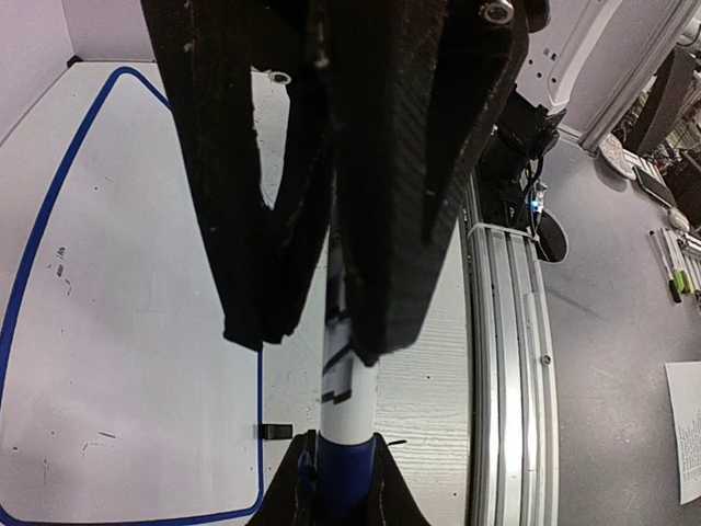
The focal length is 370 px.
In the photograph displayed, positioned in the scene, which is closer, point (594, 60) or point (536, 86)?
point (536, 86)

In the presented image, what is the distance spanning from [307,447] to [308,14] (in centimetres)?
9.5

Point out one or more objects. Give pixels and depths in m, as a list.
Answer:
- marker (348, 421): 0.058 m

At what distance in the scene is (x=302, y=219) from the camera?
0.073m

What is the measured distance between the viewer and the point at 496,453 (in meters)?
0.306

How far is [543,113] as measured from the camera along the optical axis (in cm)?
35.6

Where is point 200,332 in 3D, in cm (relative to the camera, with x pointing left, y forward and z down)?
(9.9, 24.8, 5.4)

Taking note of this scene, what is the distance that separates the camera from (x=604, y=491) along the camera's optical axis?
0.958ft

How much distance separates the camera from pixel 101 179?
0.628 ft

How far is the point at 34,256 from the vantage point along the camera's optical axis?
0.141m

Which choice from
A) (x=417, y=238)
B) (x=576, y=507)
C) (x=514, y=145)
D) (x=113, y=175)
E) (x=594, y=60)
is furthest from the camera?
(x=594, y=60)

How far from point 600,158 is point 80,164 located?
32.51 inches

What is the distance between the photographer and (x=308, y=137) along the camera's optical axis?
0.083 m

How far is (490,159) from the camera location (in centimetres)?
47.2

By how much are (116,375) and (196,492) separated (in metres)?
0.094

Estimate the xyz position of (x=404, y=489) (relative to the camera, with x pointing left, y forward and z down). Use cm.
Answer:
(-1.2, 6.2, 4.5)

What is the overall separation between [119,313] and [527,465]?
37.6cm

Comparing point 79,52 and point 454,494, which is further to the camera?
point 79,52
